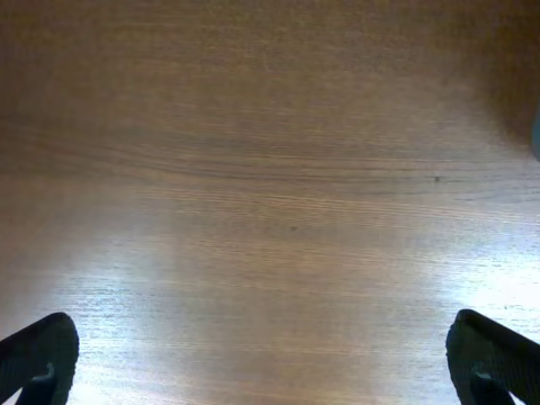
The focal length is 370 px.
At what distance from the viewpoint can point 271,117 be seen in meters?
0.296

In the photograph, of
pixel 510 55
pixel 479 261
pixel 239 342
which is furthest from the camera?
pixel 239 342

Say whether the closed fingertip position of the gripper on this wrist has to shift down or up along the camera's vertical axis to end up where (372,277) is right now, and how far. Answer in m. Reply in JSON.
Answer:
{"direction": "down", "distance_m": 0.036}

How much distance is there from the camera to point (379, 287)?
0.342 metres

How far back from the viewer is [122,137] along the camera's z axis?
0.307 metres

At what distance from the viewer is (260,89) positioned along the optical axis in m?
0.289

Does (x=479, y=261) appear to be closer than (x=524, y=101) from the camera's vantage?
No

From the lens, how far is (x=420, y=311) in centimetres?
34.9

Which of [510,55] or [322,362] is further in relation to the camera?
[322,362]

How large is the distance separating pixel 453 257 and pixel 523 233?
62 mm

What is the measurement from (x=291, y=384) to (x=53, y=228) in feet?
0.931

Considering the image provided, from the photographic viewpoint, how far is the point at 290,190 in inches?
12.42

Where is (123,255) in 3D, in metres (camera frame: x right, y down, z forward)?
(-0.138, 0.050, 0.343)

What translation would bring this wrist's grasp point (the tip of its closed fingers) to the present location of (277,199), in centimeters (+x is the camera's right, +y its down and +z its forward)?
(0.7, -3.6, 22.3)

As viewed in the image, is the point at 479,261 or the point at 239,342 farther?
the point at 239,342

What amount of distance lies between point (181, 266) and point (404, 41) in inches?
10.55

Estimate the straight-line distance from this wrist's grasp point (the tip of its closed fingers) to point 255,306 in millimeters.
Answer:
268

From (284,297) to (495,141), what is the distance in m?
0.228

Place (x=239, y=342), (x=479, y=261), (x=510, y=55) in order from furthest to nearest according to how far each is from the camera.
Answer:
(x=239, y=342) → (x=479, y=261) → (x=510, y=55)

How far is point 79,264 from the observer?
0.349 metres

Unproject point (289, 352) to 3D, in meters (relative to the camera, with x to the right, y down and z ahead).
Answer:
(0.020, 0.153, 0.371)

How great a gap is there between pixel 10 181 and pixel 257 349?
0.279m

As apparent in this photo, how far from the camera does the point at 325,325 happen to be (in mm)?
359

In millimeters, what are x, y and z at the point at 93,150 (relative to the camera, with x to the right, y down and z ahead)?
(-150, -45, 311)

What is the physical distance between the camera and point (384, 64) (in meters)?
0.279

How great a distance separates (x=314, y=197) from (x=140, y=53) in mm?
182

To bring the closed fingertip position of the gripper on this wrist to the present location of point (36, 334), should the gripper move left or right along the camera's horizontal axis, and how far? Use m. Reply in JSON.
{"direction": "left", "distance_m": 0.050}
